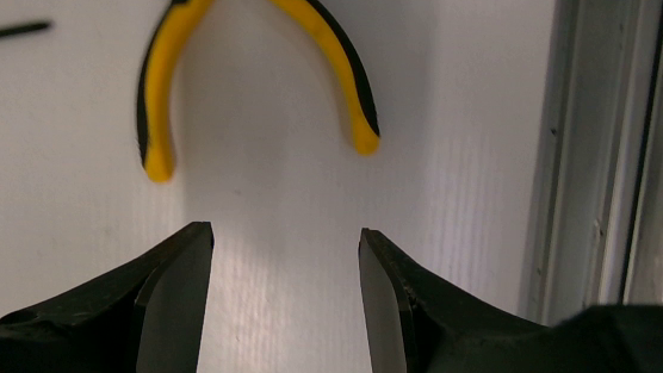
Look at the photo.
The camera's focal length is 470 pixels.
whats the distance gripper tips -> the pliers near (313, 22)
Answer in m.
0.088 m
